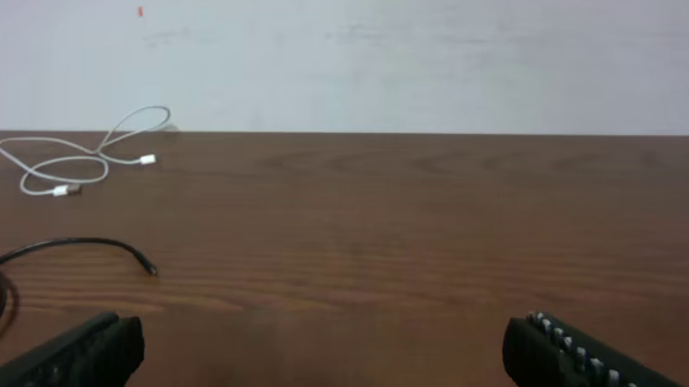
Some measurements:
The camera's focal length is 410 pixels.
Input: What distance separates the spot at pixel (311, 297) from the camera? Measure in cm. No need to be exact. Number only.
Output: 33
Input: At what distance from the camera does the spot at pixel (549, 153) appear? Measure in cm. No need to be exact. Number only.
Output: 59
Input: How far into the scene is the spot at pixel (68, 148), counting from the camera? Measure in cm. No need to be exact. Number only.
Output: 53
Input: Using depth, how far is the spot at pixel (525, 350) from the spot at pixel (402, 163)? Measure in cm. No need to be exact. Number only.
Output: 46
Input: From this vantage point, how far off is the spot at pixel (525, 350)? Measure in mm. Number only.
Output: 88
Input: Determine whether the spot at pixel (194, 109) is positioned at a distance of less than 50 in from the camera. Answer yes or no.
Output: Yes
